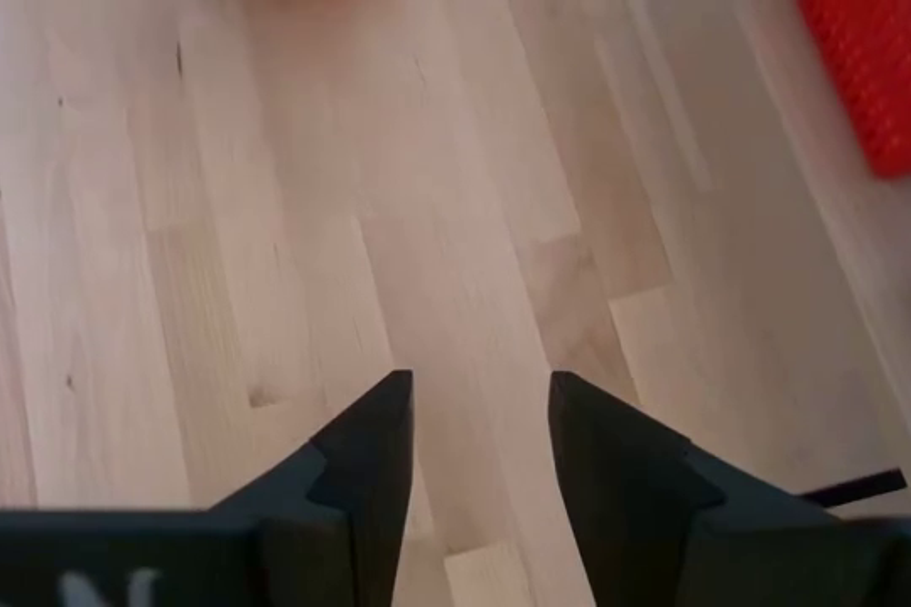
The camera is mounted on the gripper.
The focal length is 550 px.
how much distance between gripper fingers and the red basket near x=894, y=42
191 millimeters
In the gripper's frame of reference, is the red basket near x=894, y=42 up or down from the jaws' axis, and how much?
up by 74 millimeters
